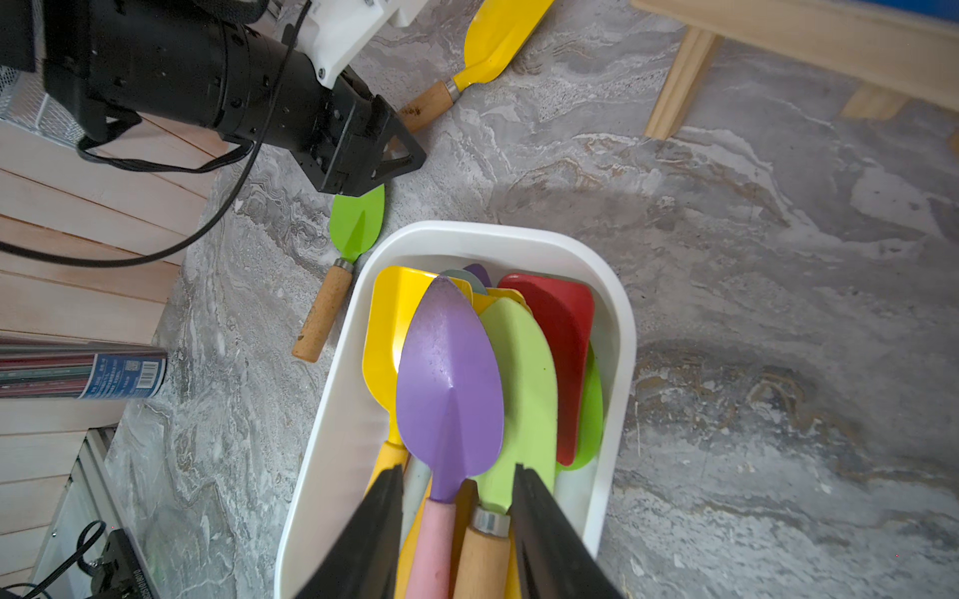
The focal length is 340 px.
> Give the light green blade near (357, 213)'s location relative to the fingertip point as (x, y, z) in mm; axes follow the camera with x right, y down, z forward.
(-98, -123, 224)
